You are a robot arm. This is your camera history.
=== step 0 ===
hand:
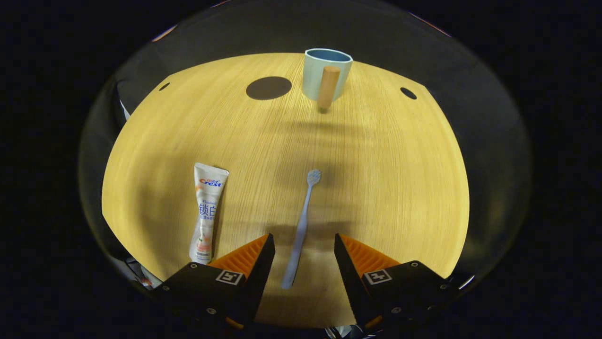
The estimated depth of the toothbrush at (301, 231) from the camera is 6.5 inches.
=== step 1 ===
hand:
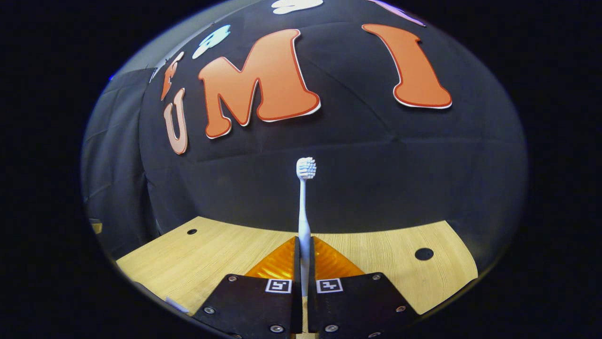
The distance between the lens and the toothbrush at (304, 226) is 5.5 inches.
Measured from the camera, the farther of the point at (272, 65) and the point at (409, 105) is the point at (272, 65).
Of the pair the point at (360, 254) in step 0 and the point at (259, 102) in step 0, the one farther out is the point at (259, 102) in step 0.
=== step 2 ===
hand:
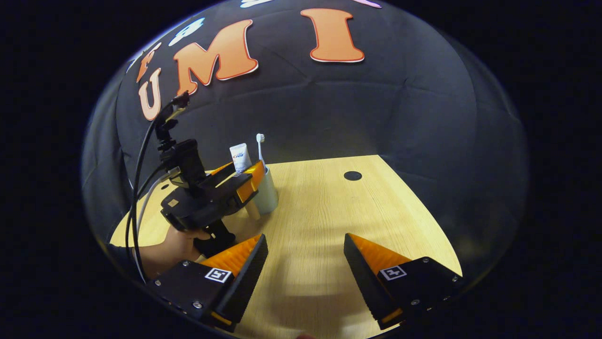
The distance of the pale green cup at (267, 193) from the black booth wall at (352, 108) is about 15.3 inches.
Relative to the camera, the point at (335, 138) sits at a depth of 20.1 inches.
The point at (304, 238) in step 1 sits 5.2 inches from the camera.
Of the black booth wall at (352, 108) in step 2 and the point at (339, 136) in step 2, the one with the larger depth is the point at (339, 136) in step 2.
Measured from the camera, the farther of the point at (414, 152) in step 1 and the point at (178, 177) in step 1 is the point at (178, 177) in step 1.
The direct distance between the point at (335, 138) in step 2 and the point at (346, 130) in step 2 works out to 2.0 inches.
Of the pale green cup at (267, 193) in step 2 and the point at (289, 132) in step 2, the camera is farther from the point at (289, 132) in step 2.
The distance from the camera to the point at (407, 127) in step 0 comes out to 10.0 inches.
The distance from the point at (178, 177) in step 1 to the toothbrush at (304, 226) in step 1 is 26.8 inches.
